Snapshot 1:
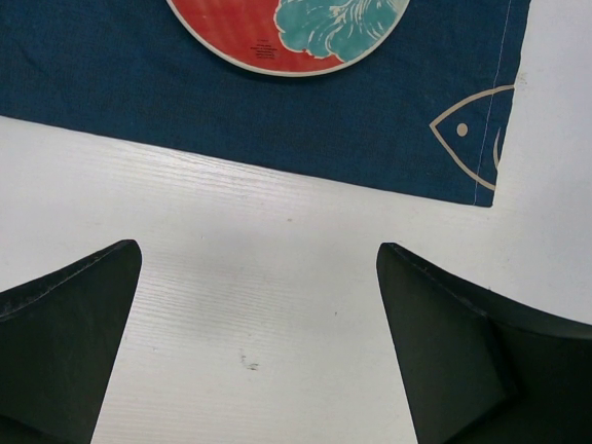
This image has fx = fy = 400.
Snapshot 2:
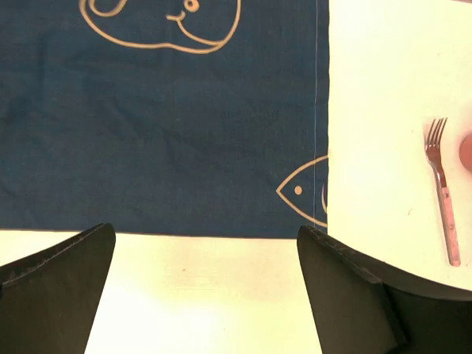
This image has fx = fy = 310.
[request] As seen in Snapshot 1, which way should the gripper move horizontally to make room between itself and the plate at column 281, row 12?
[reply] left
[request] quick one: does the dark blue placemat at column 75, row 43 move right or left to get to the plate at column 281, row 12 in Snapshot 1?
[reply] right
